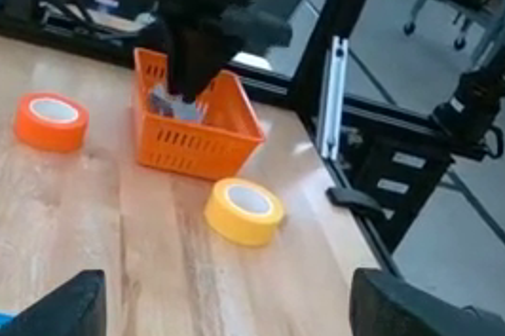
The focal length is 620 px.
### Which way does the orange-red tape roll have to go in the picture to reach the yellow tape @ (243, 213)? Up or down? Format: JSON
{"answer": "down"}

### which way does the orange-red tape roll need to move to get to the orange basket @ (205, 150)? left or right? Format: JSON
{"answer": "right"}

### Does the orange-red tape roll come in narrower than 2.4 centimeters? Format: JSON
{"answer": false}

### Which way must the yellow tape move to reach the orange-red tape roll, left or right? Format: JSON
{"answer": "left"}

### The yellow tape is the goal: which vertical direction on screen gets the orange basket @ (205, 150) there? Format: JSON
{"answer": "down"}

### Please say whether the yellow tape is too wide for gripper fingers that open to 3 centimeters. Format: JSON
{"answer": true}

